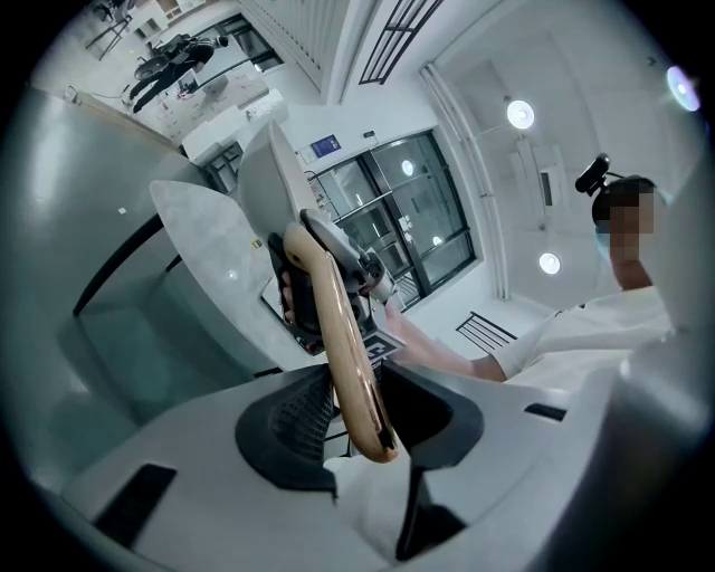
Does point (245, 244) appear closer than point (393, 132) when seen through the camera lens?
Yes

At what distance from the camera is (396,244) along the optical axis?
11.311ft

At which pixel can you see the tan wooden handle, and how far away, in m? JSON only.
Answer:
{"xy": [339, 330], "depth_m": 0.101}

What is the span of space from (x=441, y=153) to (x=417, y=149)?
0.669 meters

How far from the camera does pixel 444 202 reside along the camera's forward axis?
11.497 feet

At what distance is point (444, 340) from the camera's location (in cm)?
398.6

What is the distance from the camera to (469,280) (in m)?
3.815

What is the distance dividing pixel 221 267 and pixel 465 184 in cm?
444.8

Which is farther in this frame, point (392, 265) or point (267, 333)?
point (392, 265)

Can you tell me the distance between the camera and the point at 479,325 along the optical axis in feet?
12.137

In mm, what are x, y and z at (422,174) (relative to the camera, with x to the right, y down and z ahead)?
(1444, -2401, 3194)

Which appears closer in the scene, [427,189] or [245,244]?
[245,244]

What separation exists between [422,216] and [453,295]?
2030mm

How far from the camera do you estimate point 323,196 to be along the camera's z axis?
269.0cm

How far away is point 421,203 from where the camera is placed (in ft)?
11.105

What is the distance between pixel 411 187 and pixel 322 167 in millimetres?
1902

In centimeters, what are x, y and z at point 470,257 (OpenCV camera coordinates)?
(313.2, -72.8, 411.0)

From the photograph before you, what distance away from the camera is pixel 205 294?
316 millimetres
